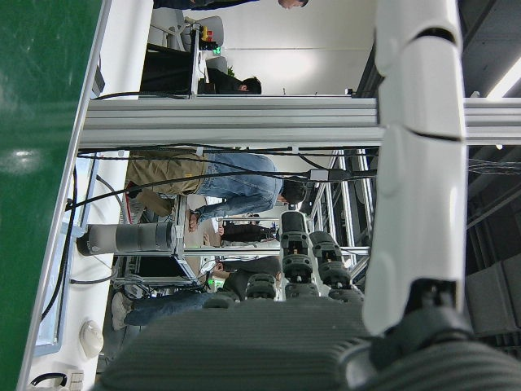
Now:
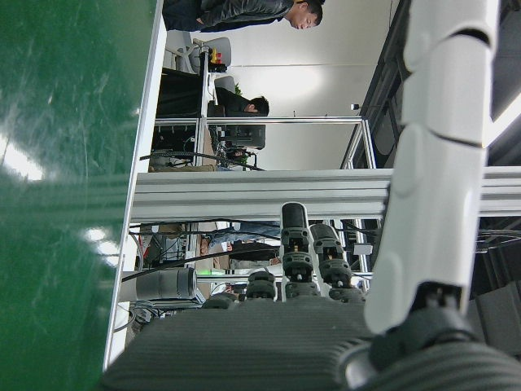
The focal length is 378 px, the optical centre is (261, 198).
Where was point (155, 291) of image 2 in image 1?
[135, 243]
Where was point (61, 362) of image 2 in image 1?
out of view
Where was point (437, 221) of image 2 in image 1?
moved
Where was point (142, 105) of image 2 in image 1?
[99, 15]
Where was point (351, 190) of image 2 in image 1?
[308, 115]
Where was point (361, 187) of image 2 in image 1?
[318, 113]
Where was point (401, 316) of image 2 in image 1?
on the gripper
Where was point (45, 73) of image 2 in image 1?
out of view
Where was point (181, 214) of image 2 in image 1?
[145, 138]
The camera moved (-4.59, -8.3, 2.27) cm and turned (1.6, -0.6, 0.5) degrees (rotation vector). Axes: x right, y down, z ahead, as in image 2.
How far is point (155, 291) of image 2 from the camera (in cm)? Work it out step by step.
Same point in image 1: (135, 243)
Lens distortion: small
With the camera's turn undone = (135, 243) rotated by (-1.6, 0.6, -0.5) degrees = (139, 255)
Disparity in y = 255 - 291 = -36 px
Pixels from centre = 255 - 198 = 57 px
Depth = (focal length * move down - pixels from centre * move ahead) / disparity = (378 * (-8.3) - 57 * 2.27) / (-36) = (-3137.4 - 129.39) / (-36) = -3266.79 / (-36) = 90.7 cm
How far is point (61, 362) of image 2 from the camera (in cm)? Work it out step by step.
Same point in image 1: out of view, so can't triangulate
Depth by eye ~ 20.1 cm
